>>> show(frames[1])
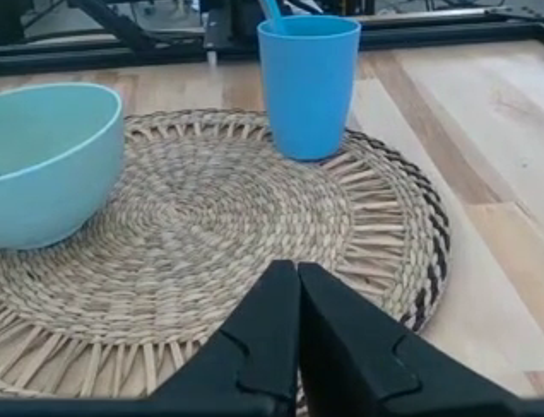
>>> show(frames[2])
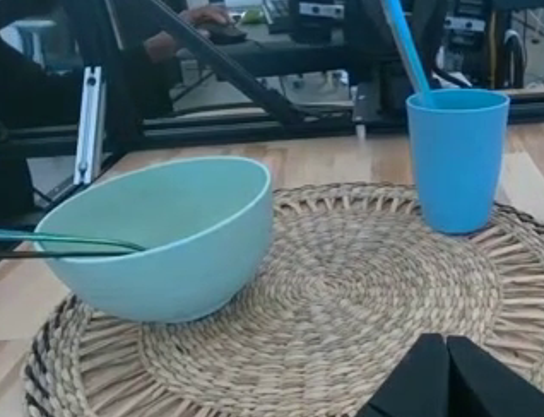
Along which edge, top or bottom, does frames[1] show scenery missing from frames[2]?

bottom

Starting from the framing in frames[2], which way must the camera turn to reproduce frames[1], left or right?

right

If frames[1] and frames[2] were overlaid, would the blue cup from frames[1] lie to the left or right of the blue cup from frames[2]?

left

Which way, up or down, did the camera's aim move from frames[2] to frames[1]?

down

